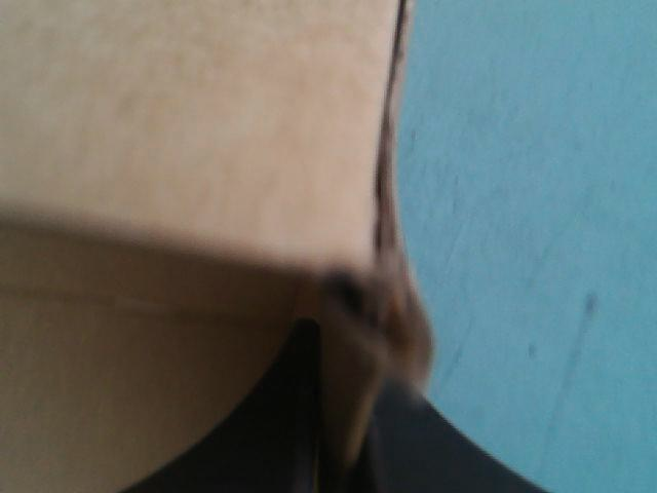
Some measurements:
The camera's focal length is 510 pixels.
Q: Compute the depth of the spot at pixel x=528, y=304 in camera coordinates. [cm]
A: 23.9 centimetres.
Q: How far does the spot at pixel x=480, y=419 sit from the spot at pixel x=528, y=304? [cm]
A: They're about 5.7 centimetres apart.
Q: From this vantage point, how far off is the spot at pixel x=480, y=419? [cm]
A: Close to 23.2 centimetres.
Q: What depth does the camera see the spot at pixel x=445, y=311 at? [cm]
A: Estimated at 23.6 centimetres.
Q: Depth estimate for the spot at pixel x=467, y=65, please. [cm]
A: Roughly 24.9 centimetres from the viewpoint.
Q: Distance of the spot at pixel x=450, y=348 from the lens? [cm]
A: Maybe 23.5 centimetres.
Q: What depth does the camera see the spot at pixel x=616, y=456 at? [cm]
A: That's 23.4 centimetres.
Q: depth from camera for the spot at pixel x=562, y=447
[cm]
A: Approximately 23.3 centimetres.
